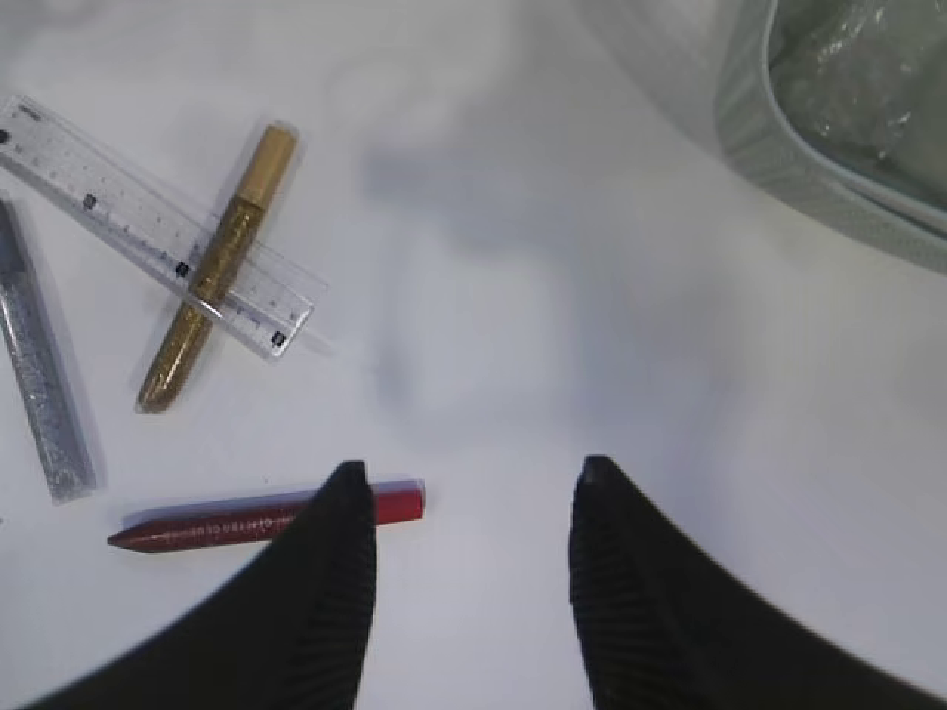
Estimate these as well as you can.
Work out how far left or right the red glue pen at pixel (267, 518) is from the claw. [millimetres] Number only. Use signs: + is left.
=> +82
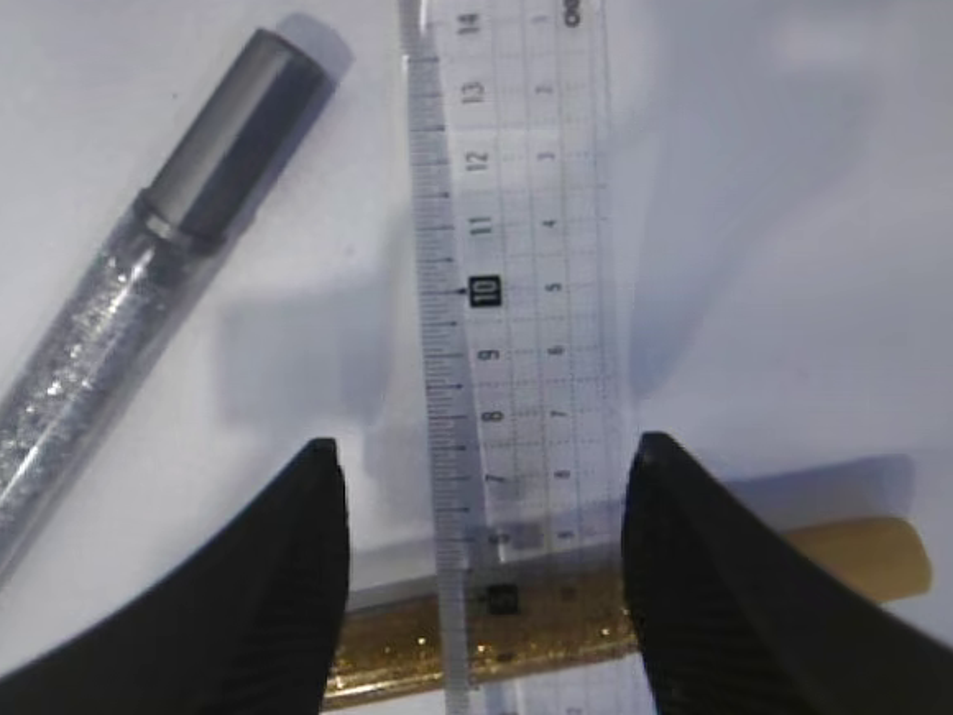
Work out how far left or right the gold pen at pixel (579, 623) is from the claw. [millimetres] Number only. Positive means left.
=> -15
